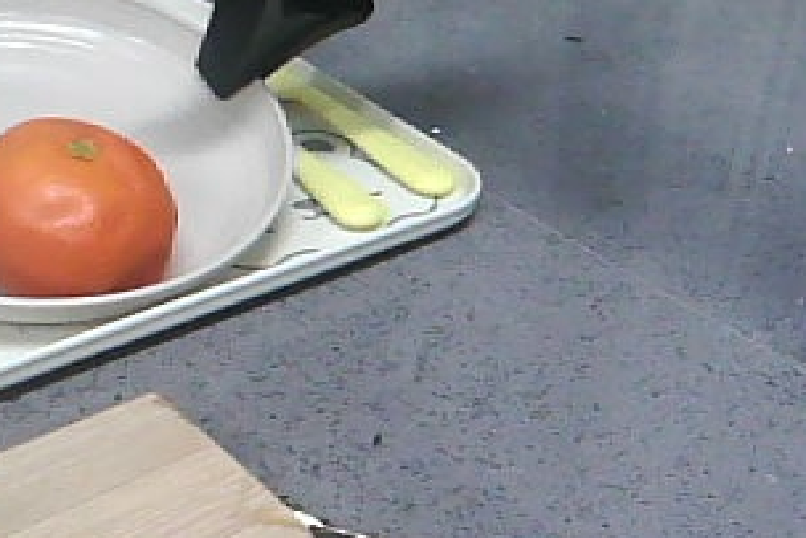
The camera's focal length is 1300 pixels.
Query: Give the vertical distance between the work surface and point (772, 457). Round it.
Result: 0.00 m.
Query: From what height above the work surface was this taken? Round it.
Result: 0.28 m.
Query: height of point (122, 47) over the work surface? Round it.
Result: 0.03 m.
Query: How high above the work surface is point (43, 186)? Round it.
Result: 0.05 m.
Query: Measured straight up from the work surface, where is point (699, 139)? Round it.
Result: 0.00 m.
